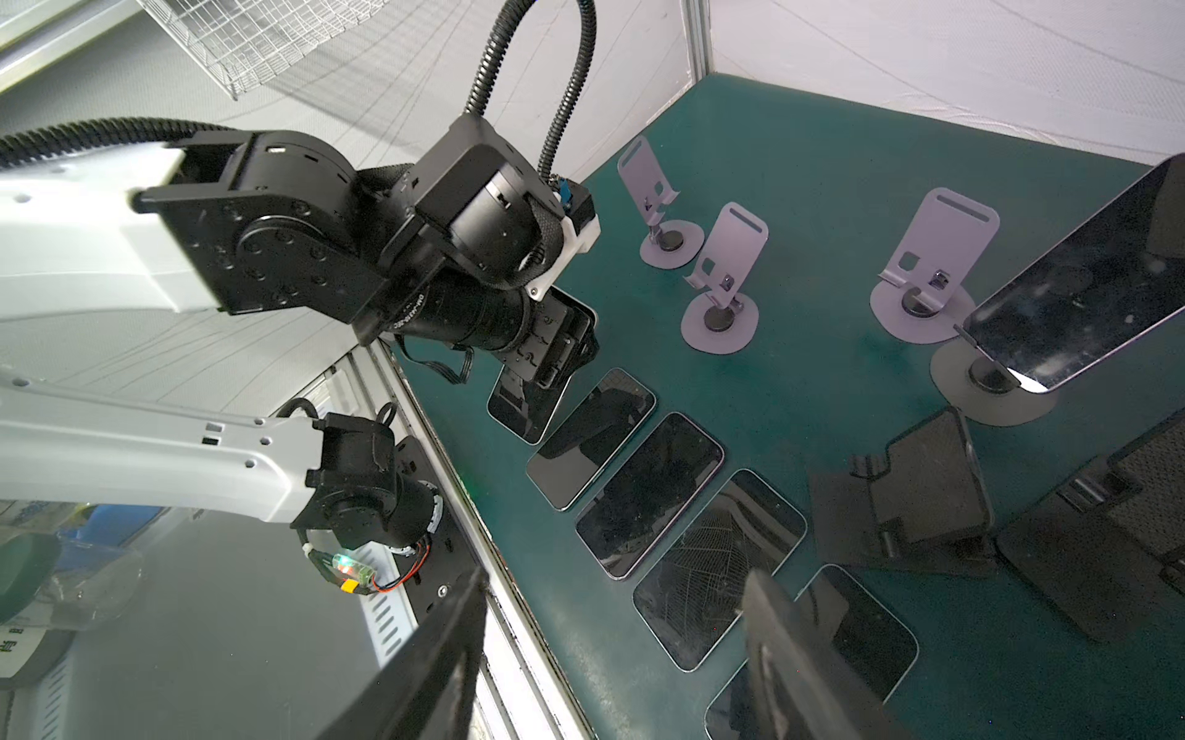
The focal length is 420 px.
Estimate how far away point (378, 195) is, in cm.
22.9
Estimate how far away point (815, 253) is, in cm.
48.4
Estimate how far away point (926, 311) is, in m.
0.400
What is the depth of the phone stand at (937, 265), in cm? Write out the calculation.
True size ~ 12.9 cm
Edge pixels: (904, 341), (968, 199)
Size in pixels = sqrt((968 - 904)**2 + (341 - 199)**2) = 156 px
Depth = focal length * true size / size in pixels = 420 * 12.9 / 156 = 34.7 cm
